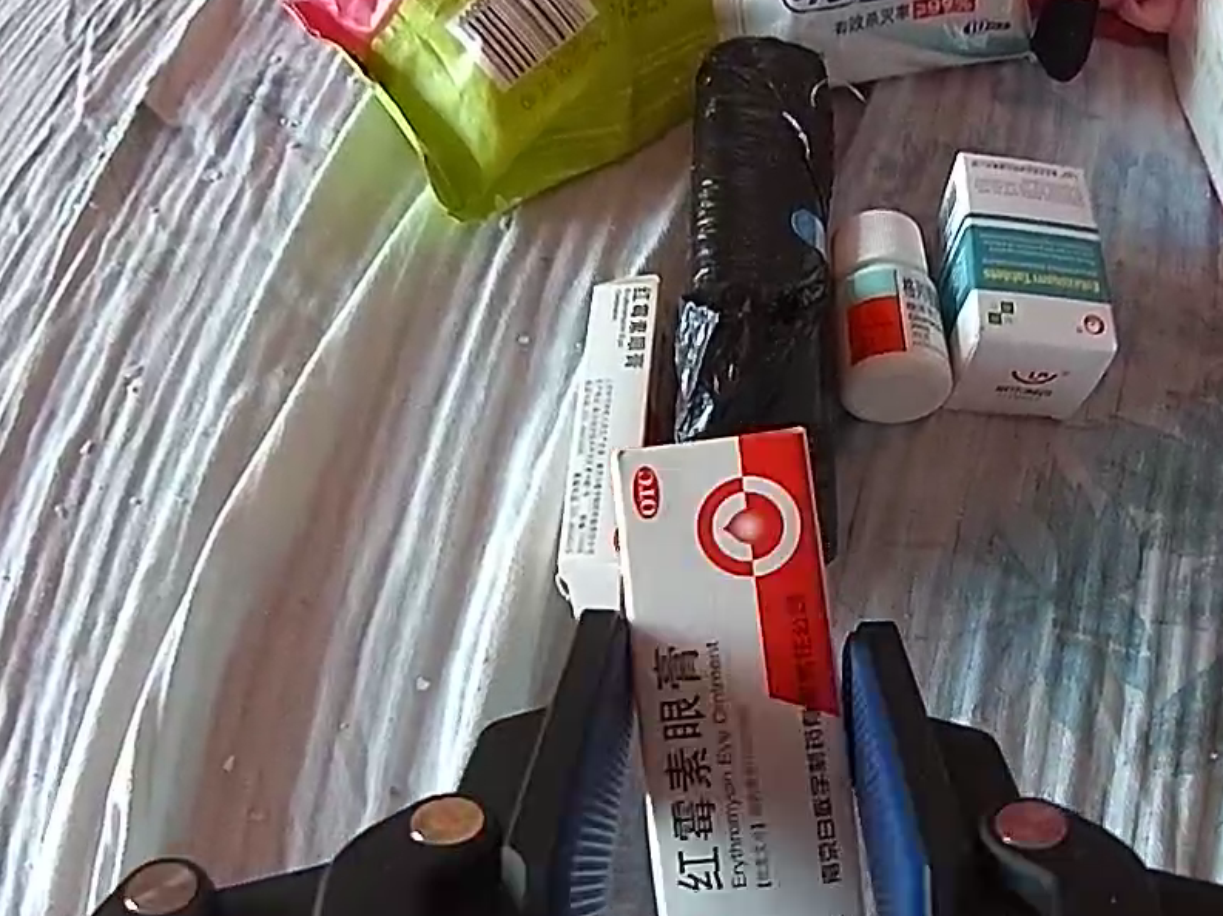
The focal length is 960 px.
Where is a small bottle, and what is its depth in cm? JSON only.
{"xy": [889, 330], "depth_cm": 20.1}
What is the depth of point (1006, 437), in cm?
21.9
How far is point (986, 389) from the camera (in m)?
0.209
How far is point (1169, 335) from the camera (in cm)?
23.6
